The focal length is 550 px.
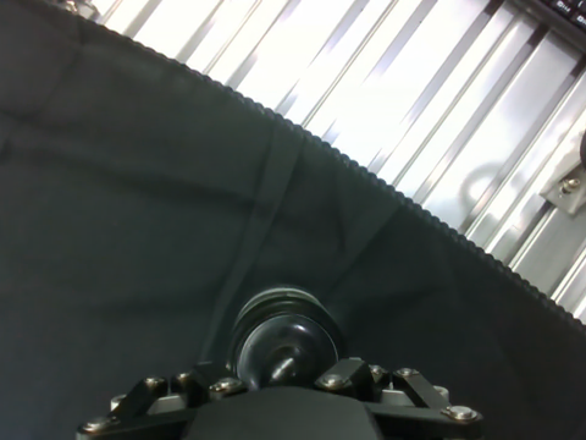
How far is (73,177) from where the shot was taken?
38.2cm

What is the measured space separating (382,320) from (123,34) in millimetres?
274

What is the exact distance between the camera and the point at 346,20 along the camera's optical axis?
1.315 feet

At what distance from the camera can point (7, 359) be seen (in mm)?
380

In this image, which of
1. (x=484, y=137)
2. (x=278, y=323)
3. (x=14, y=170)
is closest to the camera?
(x=278, y=323)

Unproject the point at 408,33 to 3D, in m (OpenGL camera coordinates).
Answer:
(0.084, 0.136, -0.404)

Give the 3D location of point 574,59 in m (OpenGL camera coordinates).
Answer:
(0.209, 0.119, -0.411)

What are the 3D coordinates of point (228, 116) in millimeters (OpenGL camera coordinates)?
(-45, 73, -389)

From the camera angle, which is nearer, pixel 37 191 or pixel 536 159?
pixel 37 191

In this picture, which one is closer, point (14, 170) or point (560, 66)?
point (14, 170)

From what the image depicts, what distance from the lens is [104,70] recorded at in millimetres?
384

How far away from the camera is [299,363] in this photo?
245 mm

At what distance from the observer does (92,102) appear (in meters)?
0.383

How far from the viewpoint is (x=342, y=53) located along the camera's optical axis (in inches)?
15.76

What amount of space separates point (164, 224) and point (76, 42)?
0.140m

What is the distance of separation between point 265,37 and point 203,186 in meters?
0.117

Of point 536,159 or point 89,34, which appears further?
point 536,159

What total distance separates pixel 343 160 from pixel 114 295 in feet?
0.613

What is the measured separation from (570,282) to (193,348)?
27.8 cm

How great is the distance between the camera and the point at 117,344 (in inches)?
15.16

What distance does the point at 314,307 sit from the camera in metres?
0.295

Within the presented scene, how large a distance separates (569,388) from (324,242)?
0.680ft

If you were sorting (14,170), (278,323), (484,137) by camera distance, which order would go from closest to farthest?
(278,323) < (14,170) < (484,137)
